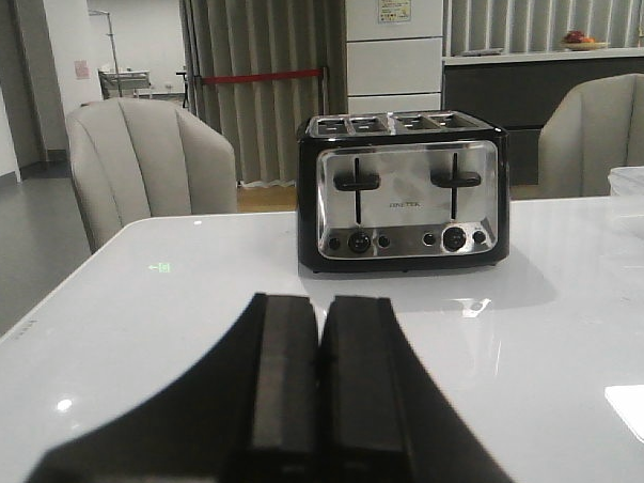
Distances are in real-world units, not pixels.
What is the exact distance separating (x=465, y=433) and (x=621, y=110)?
1840mm

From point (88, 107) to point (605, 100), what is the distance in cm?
157.6

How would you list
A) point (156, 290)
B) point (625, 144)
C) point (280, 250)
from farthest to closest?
point (625, 144) > point (280, 250) > point (156, 290)

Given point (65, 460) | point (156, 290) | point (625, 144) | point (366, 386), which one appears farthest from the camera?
point (625, 144)

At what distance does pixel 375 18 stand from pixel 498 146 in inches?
113.43

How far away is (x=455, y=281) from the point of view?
2.073 feet

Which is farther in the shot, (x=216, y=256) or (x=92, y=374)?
(x=216, y=256)

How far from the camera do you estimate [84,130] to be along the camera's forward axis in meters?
1.503

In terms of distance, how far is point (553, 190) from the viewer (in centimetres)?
167.2

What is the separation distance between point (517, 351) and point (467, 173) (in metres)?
0.220

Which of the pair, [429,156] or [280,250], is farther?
[280,250]

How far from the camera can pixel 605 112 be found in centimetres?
162.6

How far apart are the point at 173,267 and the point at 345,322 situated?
654 mm

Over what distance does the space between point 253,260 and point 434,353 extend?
12.74 inches

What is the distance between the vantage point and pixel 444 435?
7.5 centimetres

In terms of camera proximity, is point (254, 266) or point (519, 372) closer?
point (519, 372)

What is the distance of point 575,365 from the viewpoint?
1.514 feet

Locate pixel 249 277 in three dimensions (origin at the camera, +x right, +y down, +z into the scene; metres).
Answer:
(-0.094, 0.046, 0.677)

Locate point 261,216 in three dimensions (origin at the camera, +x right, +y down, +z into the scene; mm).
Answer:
(-108, -45, 926)

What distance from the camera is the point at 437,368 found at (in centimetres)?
46.6

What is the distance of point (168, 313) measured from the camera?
592mm

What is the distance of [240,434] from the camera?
0.232 feet

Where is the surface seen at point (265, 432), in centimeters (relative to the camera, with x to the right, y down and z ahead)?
(-0.8, 2.7, 7.6)
